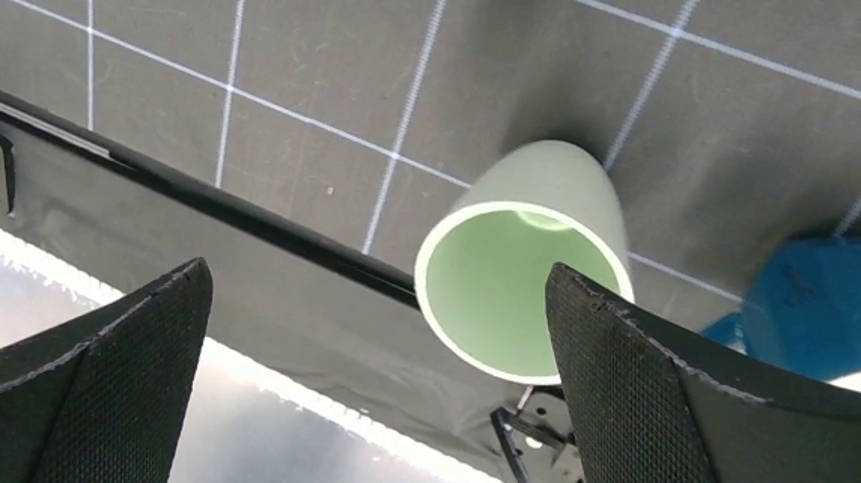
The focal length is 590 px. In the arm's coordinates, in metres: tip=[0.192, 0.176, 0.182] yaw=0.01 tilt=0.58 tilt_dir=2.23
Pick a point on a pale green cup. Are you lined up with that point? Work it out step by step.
Pale green cup: at (544, 208)
Spot straight below the gripper: (508, 107)
Offset right in the image ≈ 0.033 m
Offset up in the image ≈ -0.004 m
Image right, in the arm's axes = (cos(yaw), sin(yaw)) = (cos(0.01), sin(0.01)) = (1.000, 0.010)
Image up, in the arm's axes = (-sin(yaw), cos(yaw)) = (-0.010, 1.000)
Move = offset right × image right + offset up × image up = 0.033 × (1.000, 0.010) + (-0.004) × (-0.010, 1.000) = (0.033, -0.004) m
Goal = tip + move = (0.192, 0.176) + (0.033, -0.004) = (0.225, 0.172) m
Distance to move = √(0.033² + (-0.004)²) = 0.033 m
Lined up (within 0.02 m)? 0.033 ≥ 0.02, so no
